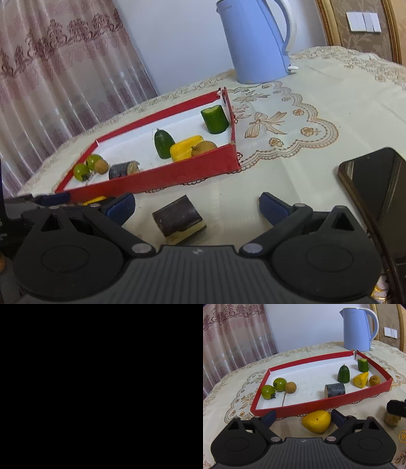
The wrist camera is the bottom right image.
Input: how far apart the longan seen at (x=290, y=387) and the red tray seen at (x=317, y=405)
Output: ~8.4cm
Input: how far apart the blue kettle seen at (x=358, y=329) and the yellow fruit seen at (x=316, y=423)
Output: ~45.2cm
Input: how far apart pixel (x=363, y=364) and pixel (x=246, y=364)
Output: ~102.3cm
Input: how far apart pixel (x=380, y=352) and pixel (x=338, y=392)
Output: ~44.1cm
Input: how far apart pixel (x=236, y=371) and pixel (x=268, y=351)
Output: ~76.2cm
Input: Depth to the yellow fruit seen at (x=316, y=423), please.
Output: ~13.0cm
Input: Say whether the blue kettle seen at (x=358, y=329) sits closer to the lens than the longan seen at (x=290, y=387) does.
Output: Nope
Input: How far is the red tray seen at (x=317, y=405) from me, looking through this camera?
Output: ~15.4cm
